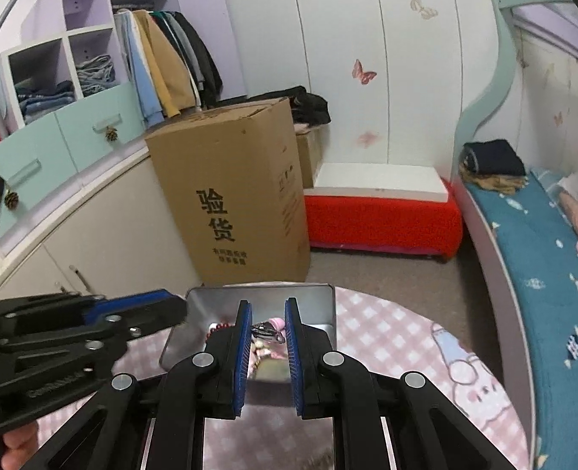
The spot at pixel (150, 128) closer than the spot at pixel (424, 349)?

No.

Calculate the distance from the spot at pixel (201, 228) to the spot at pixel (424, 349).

90.5 cm.

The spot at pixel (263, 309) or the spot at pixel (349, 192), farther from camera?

The spot at pixel (349, 192).

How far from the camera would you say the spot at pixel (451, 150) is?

118.5 cm.

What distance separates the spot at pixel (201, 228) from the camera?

98.1 cm.

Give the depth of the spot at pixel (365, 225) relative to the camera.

120.6 cm.

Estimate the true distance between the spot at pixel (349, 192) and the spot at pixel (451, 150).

66.7 cm.

